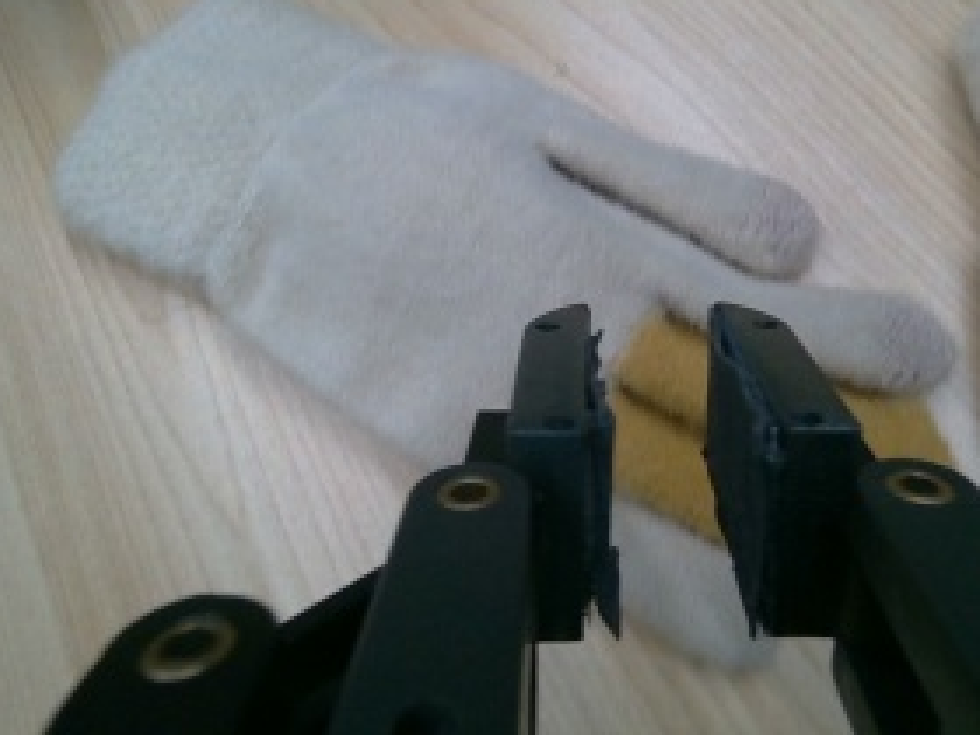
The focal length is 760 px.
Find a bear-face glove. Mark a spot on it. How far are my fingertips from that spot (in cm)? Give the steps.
Where the fingertips would meet: at (646, 358), depth: about 11.2 cm
Bear-face glove: at (390, 201), depth: about 16.2 cm
Forward = object depth - fingertip depth = 16.2 - 11.2 = 5.0 cm
Right of the fingertips: about -5.1 cm
Down from the fingertips: about -3.1 cm
Total distance = sqrt(forward^2 + right^2 + down^2) = sqrt(5.0^2 + (-5.1)^2 + (-3.1)^2) = 7.8 cm
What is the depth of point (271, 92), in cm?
17.4
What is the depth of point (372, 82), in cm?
17.6
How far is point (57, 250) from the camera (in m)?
0.181
